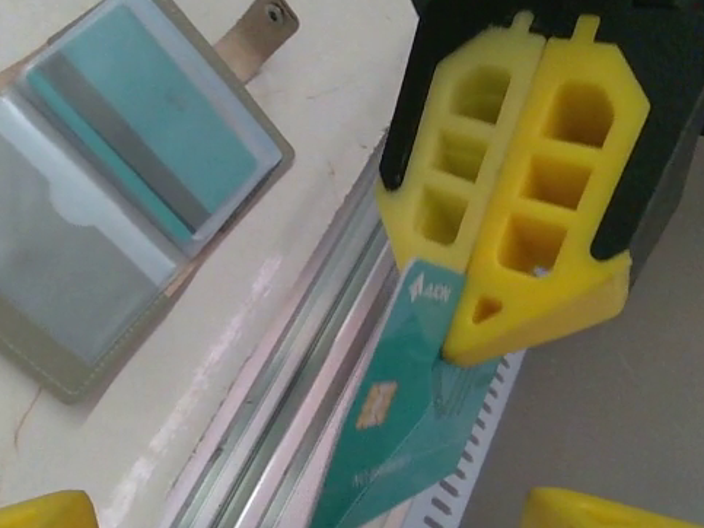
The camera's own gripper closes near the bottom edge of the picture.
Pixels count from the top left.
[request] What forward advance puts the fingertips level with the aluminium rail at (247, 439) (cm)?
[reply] 13.8 centimeters
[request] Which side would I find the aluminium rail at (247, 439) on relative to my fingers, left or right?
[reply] left
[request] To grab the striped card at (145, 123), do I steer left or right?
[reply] left
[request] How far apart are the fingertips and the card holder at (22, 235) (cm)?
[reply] 16.4 centimeters
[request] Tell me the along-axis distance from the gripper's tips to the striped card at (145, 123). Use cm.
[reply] 17.3 centimeters
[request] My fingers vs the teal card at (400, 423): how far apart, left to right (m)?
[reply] 0.018 meters to the right
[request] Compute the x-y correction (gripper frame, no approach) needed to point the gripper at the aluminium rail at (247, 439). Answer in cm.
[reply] 2.6 centimeters to the left, 9.5 centimeters down
